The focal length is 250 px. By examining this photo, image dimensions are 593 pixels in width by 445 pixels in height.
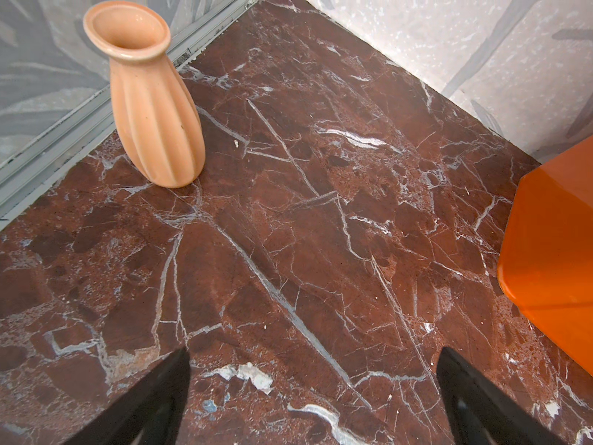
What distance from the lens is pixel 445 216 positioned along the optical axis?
1.046 ft

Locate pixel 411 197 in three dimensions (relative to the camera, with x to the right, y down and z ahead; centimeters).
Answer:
(15.2, -3.1, 31.6)

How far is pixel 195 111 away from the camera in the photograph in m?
0.206

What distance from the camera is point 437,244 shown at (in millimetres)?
300

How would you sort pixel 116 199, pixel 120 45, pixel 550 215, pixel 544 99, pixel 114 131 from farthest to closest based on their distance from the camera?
pixel 544 99
pixel 550 215
pixel 114 131
pixel 116 199
pixel 120 45

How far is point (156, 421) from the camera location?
84 mm

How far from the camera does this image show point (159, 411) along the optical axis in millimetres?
83

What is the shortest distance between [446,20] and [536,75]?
16.1 cm

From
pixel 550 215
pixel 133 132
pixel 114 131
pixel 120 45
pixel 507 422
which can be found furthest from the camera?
pixel 550 215

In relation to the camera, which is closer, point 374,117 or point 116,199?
point 116,199

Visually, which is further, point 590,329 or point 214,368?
point 590,329

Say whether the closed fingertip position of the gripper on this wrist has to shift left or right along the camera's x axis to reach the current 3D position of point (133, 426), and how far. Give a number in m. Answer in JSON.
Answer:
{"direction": "left", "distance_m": 0.049}

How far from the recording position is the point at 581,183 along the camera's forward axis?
27.6 cm

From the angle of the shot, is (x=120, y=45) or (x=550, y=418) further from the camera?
(x=550, y=418)

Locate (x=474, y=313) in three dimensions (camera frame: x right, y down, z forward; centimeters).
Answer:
(21.0, 10.0, 27.9)

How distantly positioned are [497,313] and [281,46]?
43.1 cm

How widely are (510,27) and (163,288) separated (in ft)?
1.757

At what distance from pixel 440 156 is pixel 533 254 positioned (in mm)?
164

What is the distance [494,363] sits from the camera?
0.863 ft

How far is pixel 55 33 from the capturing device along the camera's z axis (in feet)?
0.821

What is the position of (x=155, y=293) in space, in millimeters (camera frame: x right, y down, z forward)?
(-115, 55, 214)

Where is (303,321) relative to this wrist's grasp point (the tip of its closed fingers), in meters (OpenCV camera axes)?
(0.002, 0.036, 0.139)

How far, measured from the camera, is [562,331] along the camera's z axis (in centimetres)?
26.9

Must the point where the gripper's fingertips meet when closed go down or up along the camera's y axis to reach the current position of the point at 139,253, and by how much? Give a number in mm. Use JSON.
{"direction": "up", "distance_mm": 26}

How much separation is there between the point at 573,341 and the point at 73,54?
0.624 meters

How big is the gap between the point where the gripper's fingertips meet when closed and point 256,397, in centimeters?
14.2

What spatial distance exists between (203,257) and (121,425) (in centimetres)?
17.1
